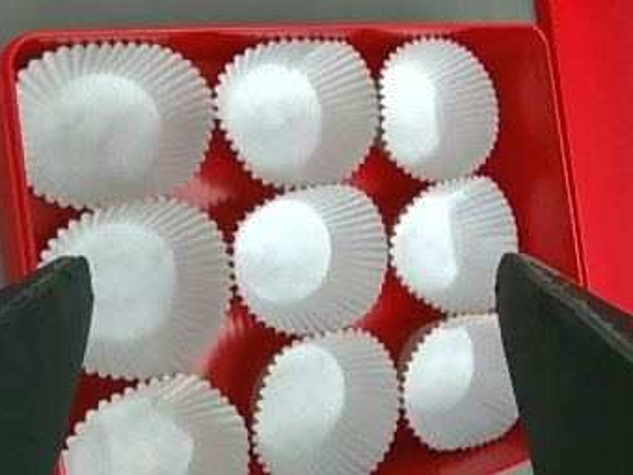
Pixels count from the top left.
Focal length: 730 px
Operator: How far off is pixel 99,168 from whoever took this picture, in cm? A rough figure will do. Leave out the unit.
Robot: 28
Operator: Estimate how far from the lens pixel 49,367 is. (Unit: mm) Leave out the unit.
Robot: 125
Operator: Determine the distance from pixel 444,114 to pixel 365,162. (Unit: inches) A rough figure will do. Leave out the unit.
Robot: 2
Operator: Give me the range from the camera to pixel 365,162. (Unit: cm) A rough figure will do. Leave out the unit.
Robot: 35
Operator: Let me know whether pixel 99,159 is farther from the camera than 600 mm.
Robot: no
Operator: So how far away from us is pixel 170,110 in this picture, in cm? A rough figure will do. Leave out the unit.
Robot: 29
